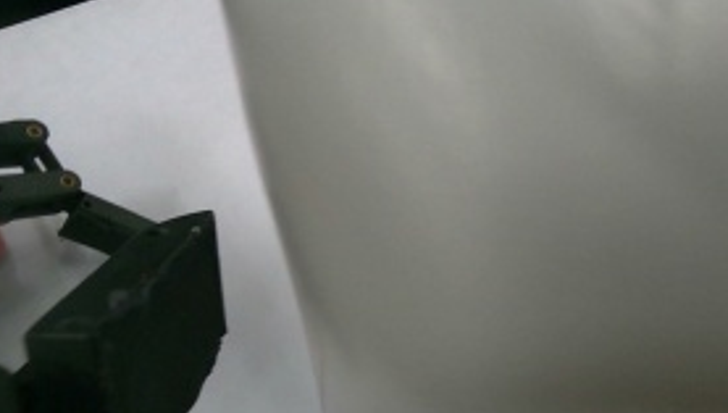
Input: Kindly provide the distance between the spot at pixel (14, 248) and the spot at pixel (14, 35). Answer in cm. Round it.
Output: roughly 16 centimeters
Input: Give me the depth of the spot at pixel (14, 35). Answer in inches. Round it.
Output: roughly 14 inches
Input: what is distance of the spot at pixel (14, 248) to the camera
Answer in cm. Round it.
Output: roughly 26 centimeters
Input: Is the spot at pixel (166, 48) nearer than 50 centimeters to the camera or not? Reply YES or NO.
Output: YES
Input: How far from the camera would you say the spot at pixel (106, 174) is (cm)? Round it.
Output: roughly 28 centimeters
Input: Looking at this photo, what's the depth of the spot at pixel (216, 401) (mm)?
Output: roughly 214 millimeters
